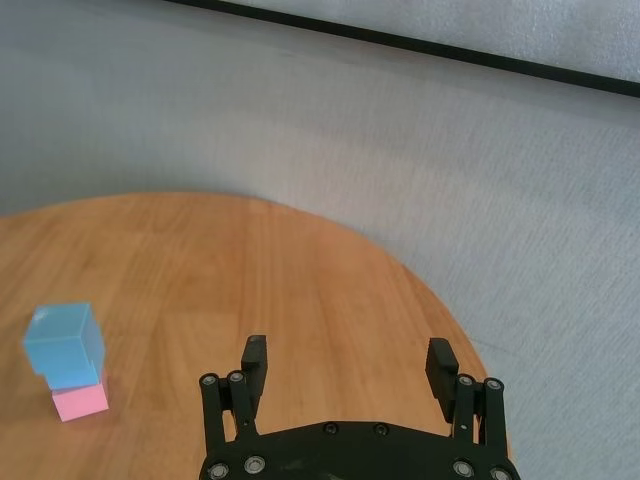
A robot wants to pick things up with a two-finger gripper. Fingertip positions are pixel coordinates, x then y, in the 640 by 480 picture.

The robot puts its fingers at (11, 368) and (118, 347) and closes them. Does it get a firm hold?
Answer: Yes

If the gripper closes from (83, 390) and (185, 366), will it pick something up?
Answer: No

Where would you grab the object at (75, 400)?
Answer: [[19, 378], [113, 328]]

